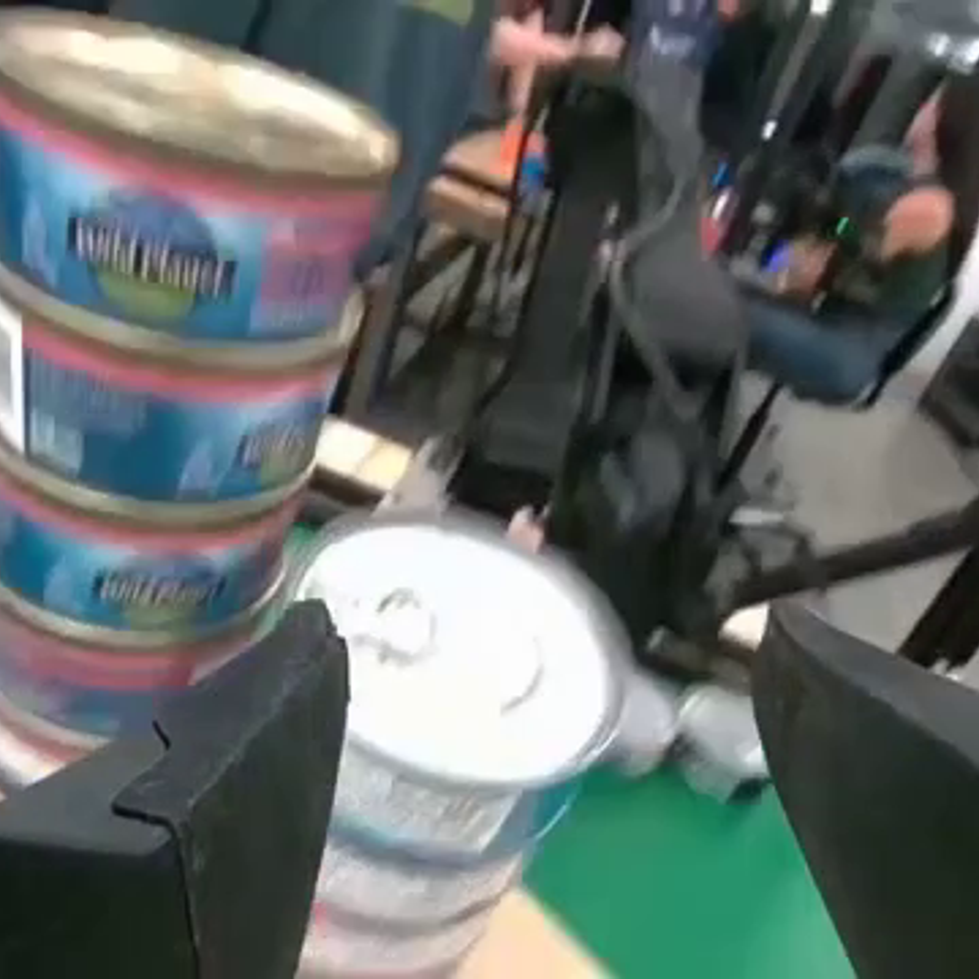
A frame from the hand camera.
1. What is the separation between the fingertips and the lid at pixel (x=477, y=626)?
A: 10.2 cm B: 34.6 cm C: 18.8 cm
A: 10.2 cm
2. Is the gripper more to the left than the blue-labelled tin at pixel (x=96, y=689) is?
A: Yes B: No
B: No
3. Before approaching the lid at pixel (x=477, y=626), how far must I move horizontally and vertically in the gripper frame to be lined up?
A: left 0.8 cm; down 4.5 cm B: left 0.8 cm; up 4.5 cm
A: left 0.8 cm; down 4.5 cm
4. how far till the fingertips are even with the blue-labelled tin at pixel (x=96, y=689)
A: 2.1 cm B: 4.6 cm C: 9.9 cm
C: 9.9 cm
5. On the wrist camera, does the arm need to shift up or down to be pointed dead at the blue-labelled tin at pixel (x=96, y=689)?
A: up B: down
B: down
